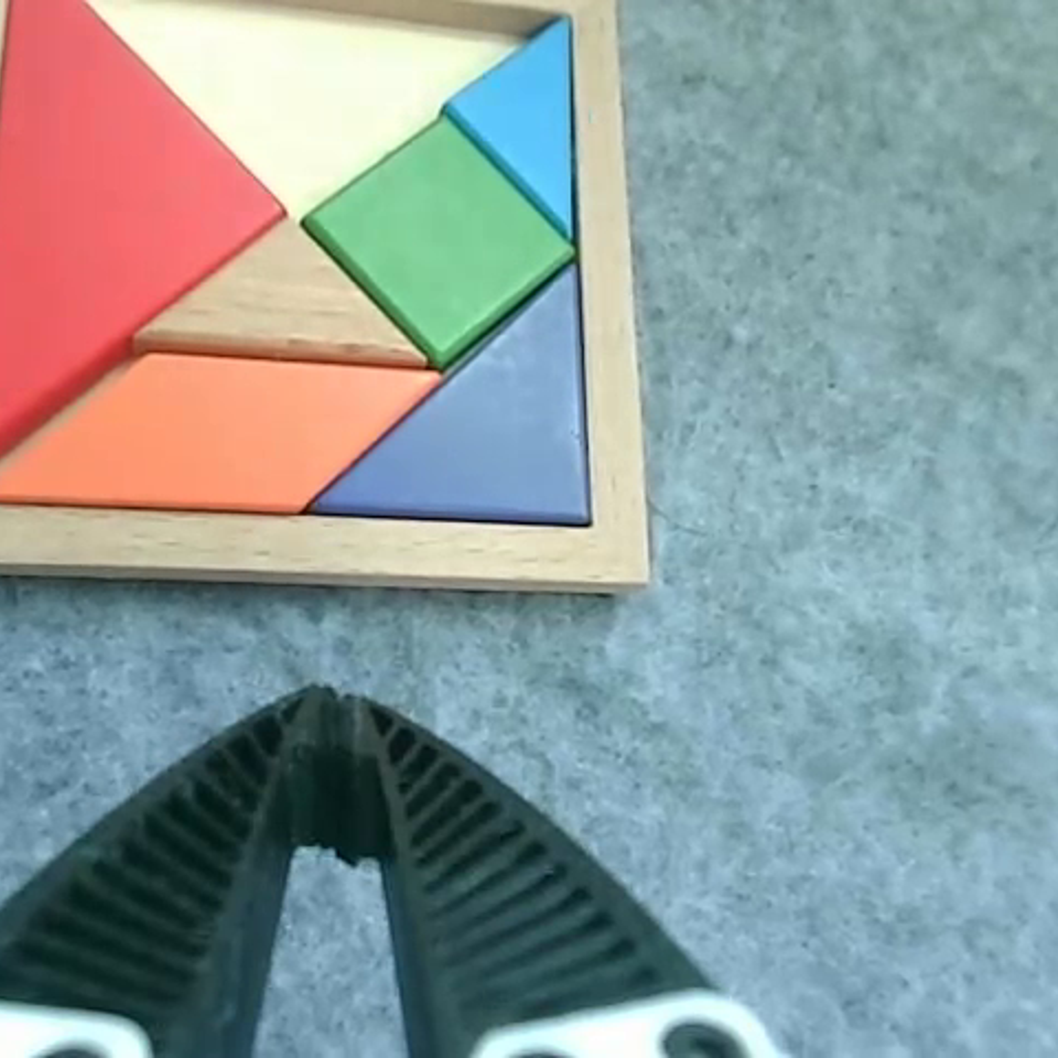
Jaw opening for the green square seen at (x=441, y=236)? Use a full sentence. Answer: Side to side, the width of the green square seen at (x=441, y=236) is about 0.035 m.
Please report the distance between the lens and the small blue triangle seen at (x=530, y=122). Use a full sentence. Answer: In this image, the depth of the small blue triangle seen at (x=530, y=122) is roughly 0.187 m.
